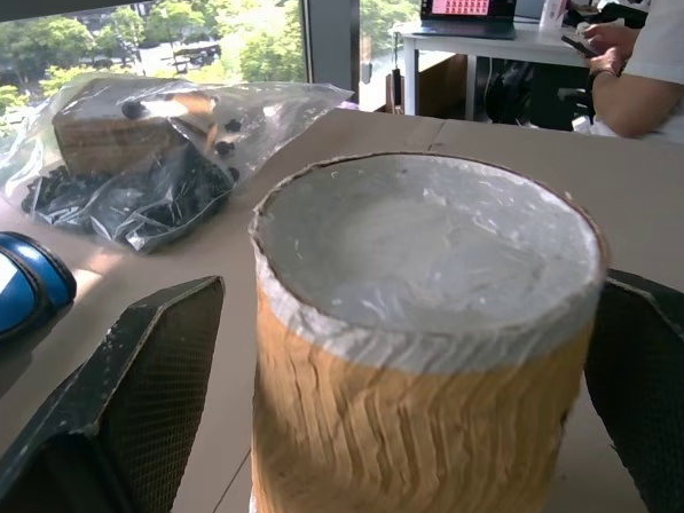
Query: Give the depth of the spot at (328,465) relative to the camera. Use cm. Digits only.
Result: 6.7
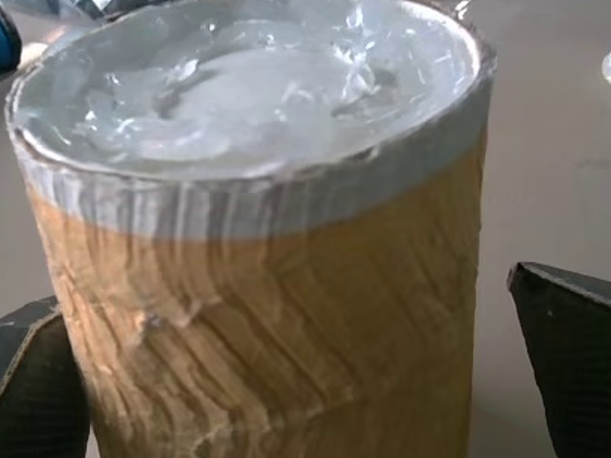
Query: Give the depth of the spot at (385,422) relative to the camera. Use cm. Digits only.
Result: 6.7
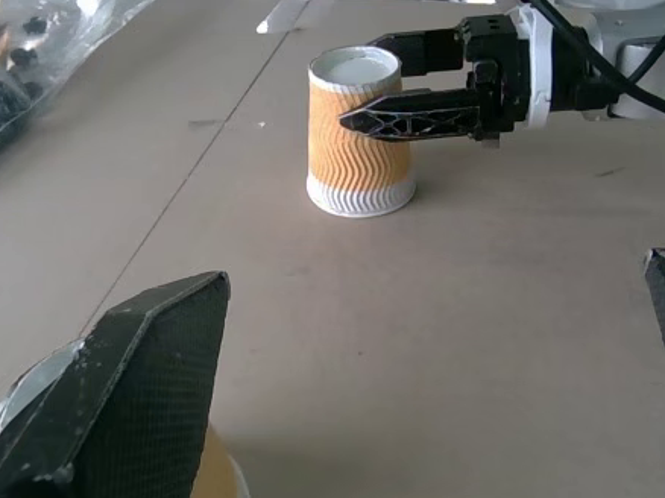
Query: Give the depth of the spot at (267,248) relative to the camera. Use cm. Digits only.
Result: 35.7
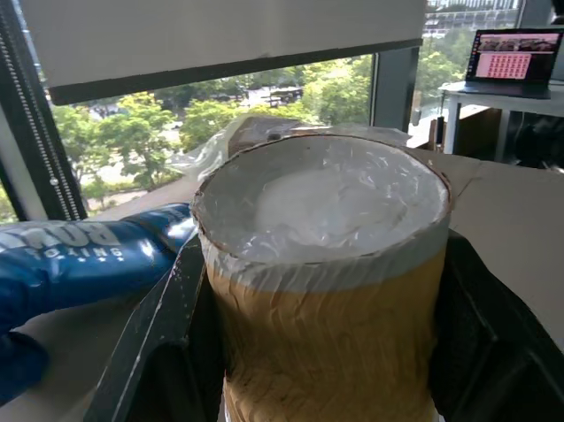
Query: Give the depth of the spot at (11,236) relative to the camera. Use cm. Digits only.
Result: 25.6
